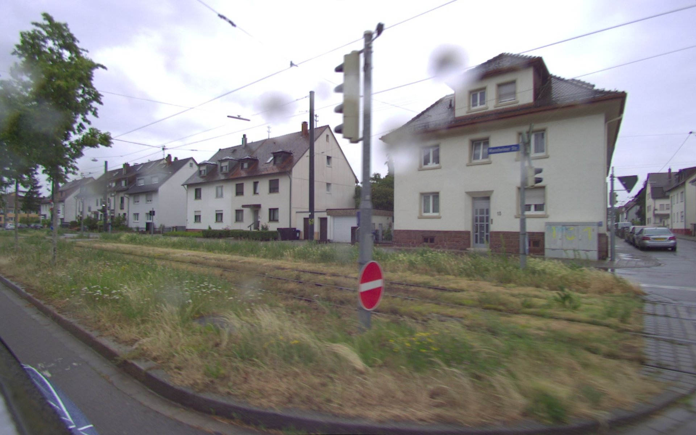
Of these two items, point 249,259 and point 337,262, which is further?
point 249,259

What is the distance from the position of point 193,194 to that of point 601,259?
42.6m

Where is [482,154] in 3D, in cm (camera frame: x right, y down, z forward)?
(758, -325, 1962)

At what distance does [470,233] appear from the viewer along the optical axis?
65.2ft

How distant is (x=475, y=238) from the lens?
19.9 m

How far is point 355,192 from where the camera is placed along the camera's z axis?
40805 mm

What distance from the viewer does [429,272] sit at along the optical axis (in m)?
11.1

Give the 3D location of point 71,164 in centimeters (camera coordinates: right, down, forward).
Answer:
(-741, -139, 988)

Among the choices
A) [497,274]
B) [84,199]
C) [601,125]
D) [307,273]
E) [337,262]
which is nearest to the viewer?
[497,274]

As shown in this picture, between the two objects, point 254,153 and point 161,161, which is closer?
point 254,153

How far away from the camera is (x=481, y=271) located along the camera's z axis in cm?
1034

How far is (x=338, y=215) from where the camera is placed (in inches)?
1125

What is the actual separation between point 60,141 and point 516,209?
18.3 meters

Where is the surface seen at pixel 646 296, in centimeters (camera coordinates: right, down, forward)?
(607, 156, 723)

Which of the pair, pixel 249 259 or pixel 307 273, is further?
pixel 249 259

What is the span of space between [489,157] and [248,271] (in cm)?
1391

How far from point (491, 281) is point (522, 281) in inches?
29.8

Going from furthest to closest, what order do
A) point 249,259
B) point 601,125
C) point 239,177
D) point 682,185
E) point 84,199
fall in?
point 84,199, point 682,185, point 239,177, point 601,125, point 249,259

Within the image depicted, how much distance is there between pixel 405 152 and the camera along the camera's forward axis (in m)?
22.3

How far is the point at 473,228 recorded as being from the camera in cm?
1991

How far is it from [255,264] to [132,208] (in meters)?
53.9

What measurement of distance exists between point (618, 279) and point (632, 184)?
32.6 ft

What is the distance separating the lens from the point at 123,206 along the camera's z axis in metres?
59.6
